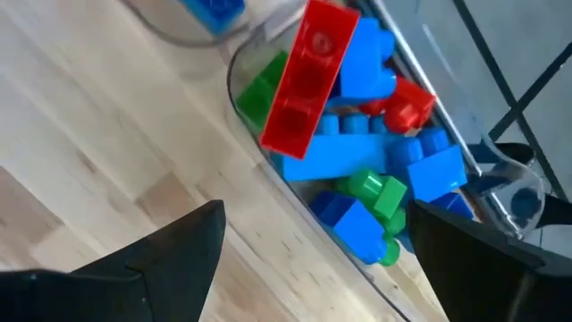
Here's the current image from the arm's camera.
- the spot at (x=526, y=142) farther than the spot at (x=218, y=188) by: 147 cm
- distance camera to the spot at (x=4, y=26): 21 cm
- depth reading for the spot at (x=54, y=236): 22 cm
